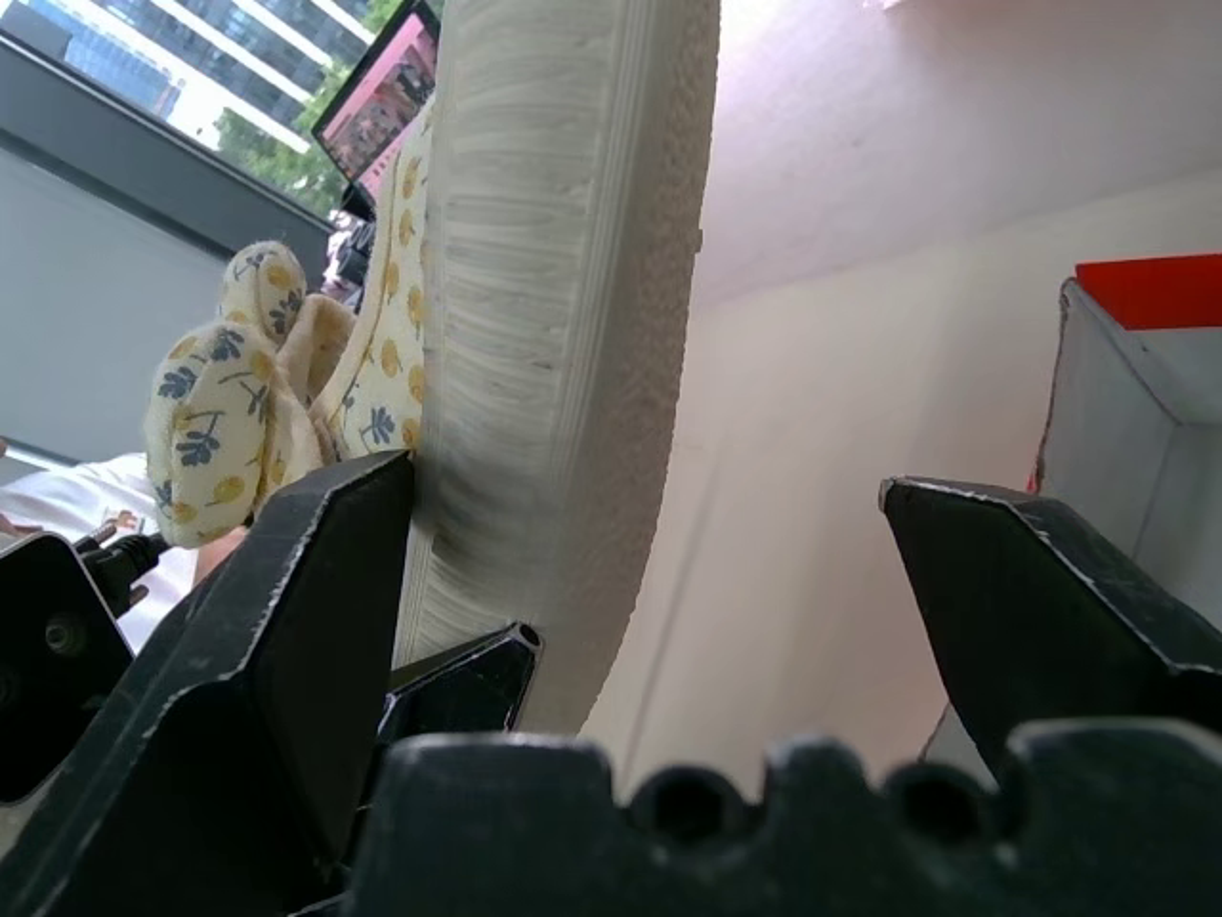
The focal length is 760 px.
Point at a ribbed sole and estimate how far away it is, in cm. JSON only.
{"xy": [552, 289], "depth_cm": 8.9}
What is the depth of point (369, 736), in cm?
7.7
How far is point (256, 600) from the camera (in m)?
0.062
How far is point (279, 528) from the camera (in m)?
0.070
